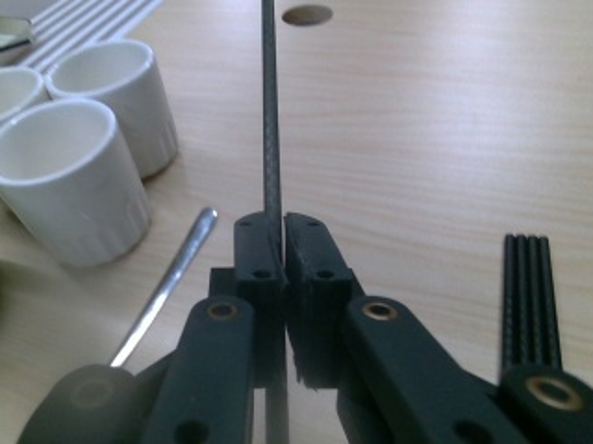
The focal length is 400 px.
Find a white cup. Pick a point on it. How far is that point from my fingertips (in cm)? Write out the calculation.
Where the fingertips would meet: at (271, 244), depth ≈ 11.2 cm
White cup: at (108, 73), depth ≈ 25.6 cm
Forward = object depth - fingertip depth = 25.6 - 11.2 = 14.4 cm
Right of the fingertips ≈ -9.3 cm
Down from the fingertips ≈ -10.1 cm
Total distance = √(forward² + right² + down²) = √(14.4² + (-9.3)² + (-10.1)²) = 19.9 cm
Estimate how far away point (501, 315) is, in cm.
17.8
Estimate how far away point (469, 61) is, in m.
0.306
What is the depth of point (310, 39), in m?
0.360
